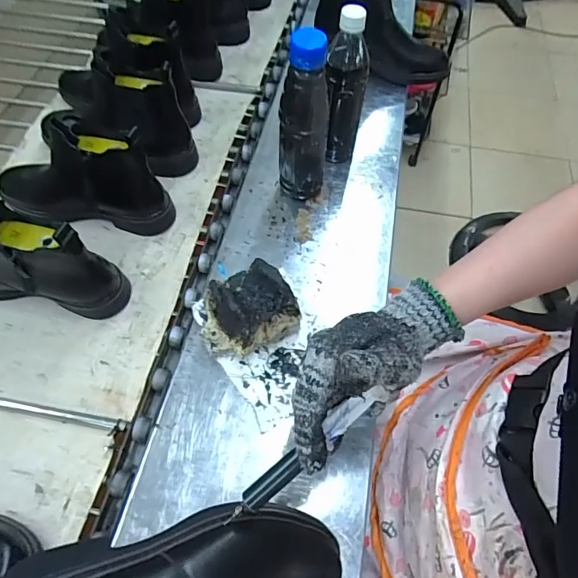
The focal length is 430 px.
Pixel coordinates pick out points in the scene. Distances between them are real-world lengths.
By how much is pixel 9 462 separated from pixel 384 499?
0.400m

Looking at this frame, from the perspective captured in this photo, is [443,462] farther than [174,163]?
No

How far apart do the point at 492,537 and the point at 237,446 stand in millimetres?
251

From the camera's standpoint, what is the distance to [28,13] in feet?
3.228

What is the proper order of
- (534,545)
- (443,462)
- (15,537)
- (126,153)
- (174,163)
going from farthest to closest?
(174,163)
(126,153)
(15,537)
(443,462)
(534,545)

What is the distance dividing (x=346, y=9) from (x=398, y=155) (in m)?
0.242

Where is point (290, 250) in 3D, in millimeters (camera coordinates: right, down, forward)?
(3, -53, 583)

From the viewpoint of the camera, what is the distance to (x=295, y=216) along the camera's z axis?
61.4cm

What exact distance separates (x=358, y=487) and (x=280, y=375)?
0.252 meters

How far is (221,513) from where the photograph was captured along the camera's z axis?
35.0 cm

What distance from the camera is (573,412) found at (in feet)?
0.692

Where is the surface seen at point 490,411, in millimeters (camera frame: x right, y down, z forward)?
(160, 98, 342)

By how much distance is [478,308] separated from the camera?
1.135 feet

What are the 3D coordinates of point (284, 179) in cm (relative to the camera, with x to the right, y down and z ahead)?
(-0.7, -15.7, 61.3)

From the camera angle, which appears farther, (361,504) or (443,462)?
(361,504)

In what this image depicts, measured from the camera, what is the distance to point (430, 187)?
5.217ft

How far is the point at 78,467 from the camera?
1.549ft

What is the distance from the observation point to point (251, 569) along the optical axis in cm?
32.9

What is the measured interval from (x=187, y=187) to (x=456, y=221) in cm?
116.2

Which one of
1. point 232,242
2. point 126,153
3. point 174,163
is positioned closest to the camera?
point 126,153

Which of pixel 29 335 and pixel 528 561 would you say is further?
pixel 29 335

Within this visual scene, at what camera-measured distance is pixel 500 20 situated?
2.152 metres

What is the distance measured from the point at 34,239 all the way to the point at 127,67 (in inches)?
11.67
